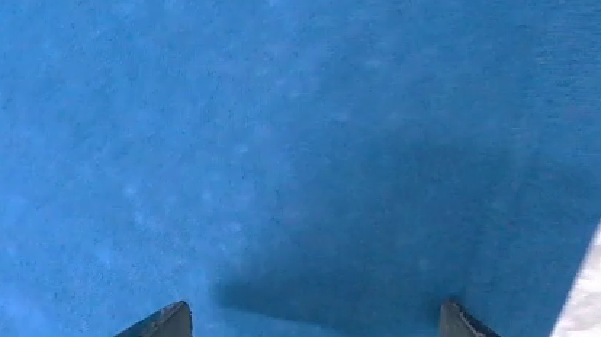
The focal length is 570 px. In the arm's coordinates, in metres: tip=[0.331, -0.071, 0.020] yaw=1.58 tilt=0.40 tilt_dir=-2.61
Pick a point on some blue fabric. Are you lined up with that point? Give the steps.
Blue fabric: at (307, 119)
Spot straight below the gripper: (319, 300)
Gap right in the image: about -0.003 m
Gap up in the image: about 0.051 m
Image right, in the arm's axes = (cos(yaw), sin(yaw)) = (cos(1.58), sin(1.58)) = (-0.009, 1.000)
Image up, in the arm's axes = (-sin(yaw), cos(yaw)) = (-1.000, -0.009)
Move = gap right * image right + gap up * image up = -0.003 * (-0.009, 1.000) + 0.051 * (-1.000, -0.009) = (-0.051, -0.003) m
Target = tip + move = (0.331, -0.071) + (-0.051, -0.003) = (0.280, -0.074) m
Distance to move = sqrt((-0.051)^2 + (-0.003)^2) = 0.051 m
Lined up (within 0.02 m)? 0.051 >= 0.02, so no
